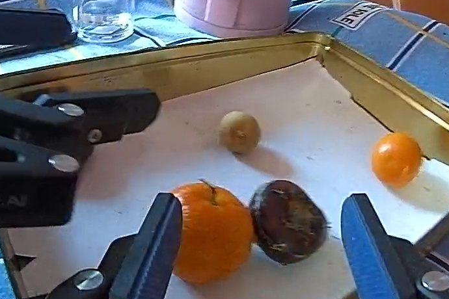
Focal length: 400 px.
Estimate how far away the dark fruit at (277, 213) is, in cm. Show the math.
Physical size ≈ 4.1 cm
Opposite edges: (257, 188), (311, 255)
Size in the image = √((311 − 257)² + (255 − 188)²) = 86 px
Distance = focal length × physical size / size in the image = 400 × 4.1 / 86 = 19.1 cm
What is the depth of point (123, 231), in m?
0.184
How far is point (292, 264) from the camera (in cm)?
18.3
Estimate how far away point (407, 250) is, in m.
0.088
